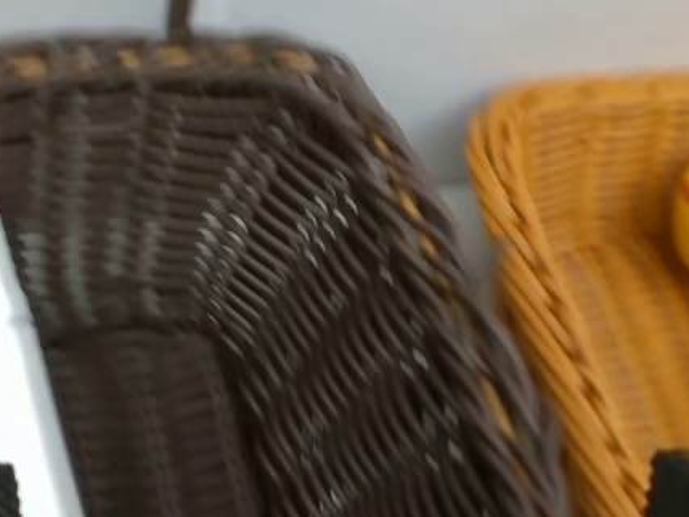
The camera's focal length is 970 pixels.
Where along the depth axis is pixel [134, 398], counting from the camera?
(A) 31.0 cm
(B) 99.8 cm
(C) 55.6 cm
A

Which sits further from the lens, pixel [45, 18] or pixel [673, 415]?
(A) pixel [673, 415]
(B) pixel [45, 18]
A

Relative to the camera, is pixel [649, 427] nearer than pixel [599, 395]?
(A) Yes
(B) No
B

I'd like the distance from the camera to pixel [146, 259].
(A) 46.9 cm
(B) 30.9 cm
B

Say whether pixel [330, 85] is located less than 70 cm from the camera that shot this.
(A) Yes
(B) No
A

how far apart pixel [649, 427] and pixel [146, 259]
(A) 34.8 cm
(B) 66.8 cm
(C) 18.1 cm
(D) 9.4 cm
C

